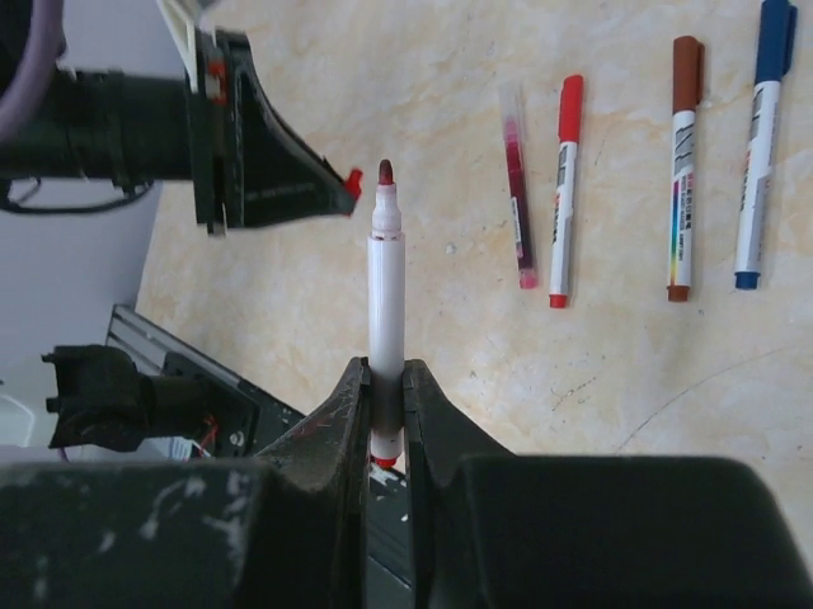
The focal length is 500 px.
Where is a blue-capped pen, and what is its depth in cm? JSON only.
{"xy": [778, 19], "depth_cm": 23.4}
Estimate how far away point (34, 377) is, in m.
0.40
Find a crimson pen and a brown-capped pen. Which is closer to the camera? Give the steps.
Crimson pen: at (510, 91), depth ≈ 33.6 cm
Brown-capped pen: at (687, 53), depth ≈ 25.7 cm
Comparison: 25.7 < 33.6
Closer: brown-capped pen
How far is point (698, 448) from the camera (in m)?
0.24
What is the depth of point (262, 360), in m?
0.48
